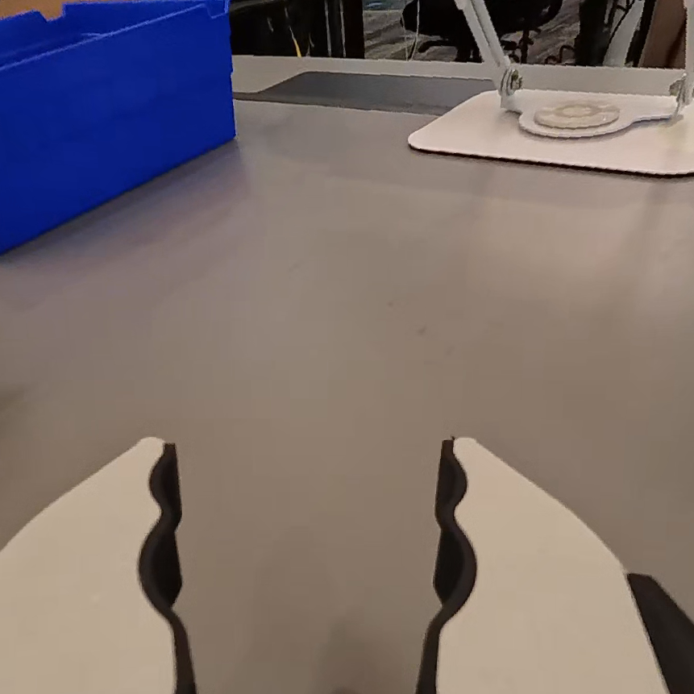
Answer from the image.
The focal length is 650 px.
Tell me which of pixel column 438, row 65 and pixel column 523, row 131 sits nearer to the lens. pixel column 523, row 131
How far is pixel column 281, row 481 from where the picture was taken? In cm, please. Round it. 25
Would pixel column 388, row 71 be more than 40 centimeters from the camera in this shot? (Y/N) Y
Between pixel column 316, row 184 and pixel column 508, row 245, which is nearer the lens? pixel column 508, row 245
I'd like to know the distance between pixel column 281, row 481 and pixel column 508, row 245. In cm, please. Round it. 23
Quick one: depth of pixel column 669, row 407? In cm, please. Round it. 27
